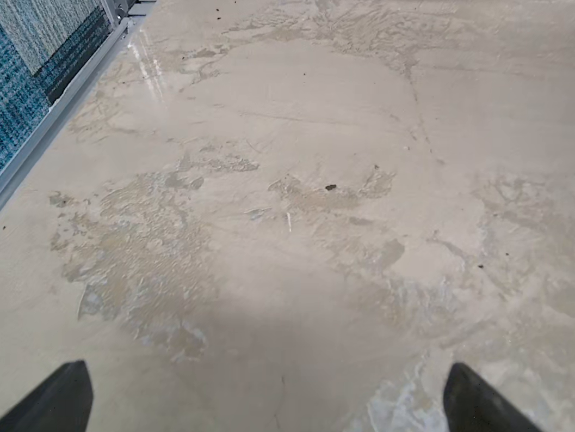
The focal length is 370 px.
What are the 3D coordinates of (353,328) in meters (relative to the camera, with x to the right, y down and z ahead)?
(0.029, 0.046, 0.173)

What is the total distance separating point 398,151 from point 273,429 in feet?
0.517

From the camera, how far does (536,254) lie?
189mm

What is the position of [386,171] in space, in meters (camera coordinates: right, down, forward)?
(0.058, -0.026, 0.221)

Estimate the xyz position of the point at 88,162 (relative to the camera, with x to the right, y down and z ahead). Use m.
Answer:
(-0.138, -0.035, 0.240)

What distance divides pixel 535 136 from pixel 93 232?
27.2 centimetres

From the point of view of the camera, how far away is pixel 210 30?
0.325m

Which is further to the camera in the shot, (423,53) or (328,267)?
(423,53)

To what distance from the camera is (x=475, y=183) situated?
0.700ft

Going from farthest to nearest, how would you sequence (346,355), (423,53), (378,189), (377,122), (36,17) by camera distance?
(36,17)
(423,53)
(377,122)
(378,189)
(346,355)

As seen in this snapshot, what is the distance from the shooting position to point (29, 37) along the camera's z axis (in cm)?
31.5

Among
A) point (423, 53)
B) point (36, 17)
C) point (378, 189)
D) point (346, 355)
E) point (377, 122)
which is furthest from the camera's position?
point (36, 17)

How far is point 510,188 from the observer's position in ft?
0.690

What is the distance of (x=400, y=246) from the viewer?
194mm

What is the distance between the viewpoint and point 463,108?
24.7cm

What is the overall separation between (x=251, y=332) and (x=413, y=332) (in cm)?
7.2

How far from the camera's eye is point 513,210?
0.202 meters

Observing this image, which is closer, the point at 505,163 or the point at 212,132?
the point at 505,163

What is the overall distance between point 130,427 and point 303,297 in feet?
0.289

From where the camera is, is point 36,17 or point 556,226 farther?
point 36,17

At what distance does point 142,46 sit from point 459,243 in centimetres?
29.9

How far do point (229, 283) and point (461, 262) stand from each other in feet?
0.377

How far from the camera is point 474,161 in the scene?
0.222 m
